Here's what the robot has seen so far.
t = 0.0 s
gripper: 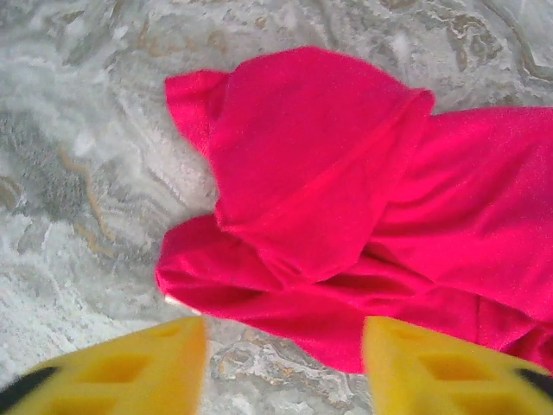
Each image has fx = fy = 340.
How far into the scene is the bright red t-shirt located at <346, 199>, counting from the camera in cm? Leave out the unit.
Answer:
18.9
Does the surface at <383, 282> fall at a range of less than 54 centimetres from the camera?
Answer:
yes
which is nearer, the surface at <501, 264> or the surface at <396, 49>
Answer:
surface at <501, 264>
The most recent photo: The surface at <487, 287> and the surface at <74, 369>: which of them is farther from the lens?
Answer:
surface at <487, 287>
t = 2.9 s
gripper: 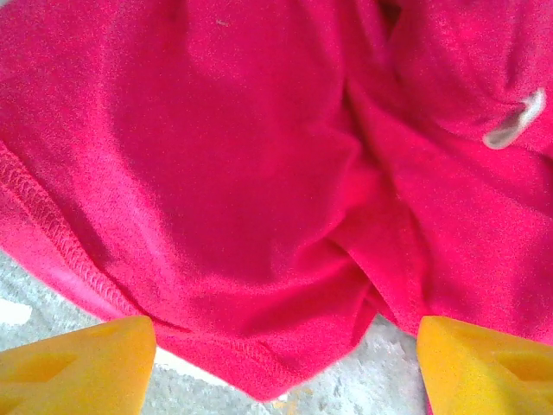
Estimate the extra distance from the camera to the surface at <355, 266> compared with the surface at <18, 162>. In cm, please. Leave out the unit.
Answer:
4.2
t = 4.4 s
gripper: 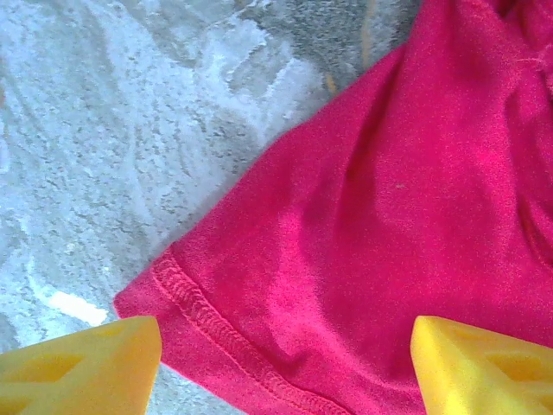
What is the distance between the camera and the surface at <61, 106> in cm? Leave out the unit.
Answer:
10.1
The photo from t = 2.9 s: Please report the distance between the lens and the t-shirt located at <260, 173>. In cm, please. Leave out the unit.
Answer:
12.8
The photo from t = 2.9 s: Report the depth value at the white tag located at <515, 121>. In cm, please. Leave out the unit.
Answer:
11.7
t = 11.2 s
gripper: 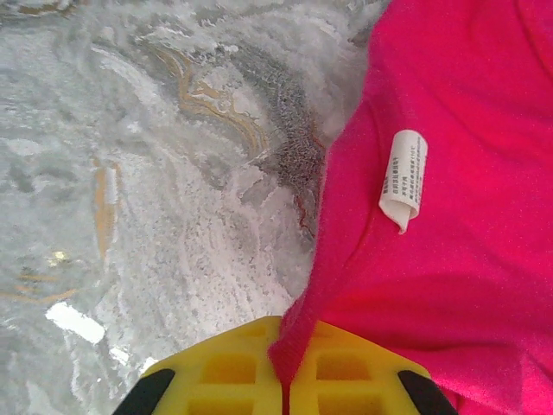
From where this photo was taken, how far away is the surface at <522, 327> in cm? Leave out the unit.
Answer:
22.0
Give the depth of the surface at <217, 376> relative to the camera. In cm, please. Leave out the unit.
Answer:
7.0
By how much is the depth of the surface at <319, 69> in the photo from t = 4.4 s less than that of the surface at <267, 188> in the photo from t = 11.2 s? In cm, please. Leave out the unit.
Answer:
8.5
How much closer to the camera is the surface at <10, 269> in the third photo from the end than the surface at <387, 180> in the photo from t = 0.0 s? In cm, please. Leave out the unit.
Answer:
8.1
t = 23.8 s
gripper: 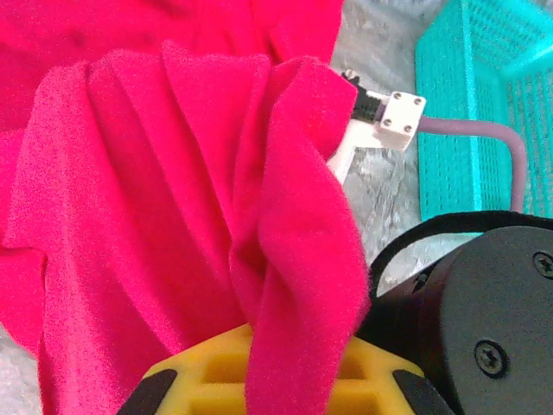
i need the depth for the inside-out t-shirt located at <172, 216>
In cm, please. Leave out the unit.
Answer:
12.7
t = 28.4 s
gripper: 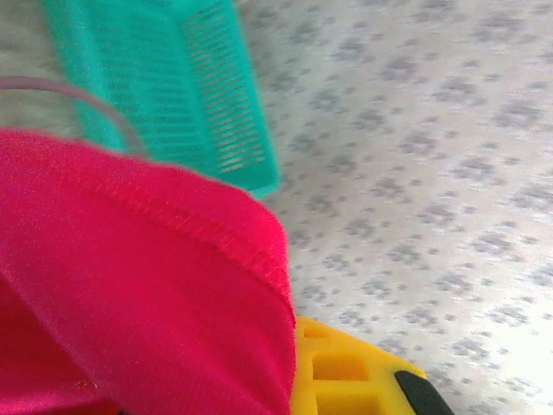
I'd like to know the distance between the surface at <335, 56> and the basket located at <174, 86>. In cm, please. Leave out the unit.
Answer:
26.4
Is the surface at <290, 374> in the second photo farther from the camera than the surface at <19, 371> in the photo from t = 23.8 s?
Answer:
no
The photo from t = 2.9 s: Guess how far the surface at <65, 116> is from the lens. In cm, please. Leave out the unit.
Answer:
10.7
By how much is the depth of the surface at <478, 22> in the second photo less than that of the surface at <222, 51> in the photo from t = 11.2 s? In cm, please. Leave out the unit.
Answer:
8.6
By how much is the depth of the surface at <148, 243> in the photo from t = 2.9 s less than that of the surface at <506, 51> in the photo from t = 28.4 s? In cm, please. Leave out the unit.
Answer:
32.1
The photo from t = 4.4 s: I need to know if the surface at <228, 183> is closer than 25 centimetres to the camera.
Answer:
yes
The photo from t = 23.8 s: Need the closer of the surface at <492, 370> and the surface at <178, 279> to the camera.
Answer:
surface at <492, 370>
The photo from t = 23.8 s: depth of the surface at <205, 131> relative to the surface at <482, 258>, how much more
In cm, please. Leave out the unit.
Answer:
4.8
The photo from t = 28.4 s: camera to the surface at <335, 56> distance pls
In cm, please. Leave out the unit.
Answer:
55.3
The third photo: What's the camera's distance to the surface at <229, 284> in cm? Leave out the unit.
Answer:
11.7
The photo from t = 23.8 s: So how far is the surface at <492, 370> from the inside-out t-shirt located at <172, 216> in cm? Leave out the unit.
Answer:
10.6
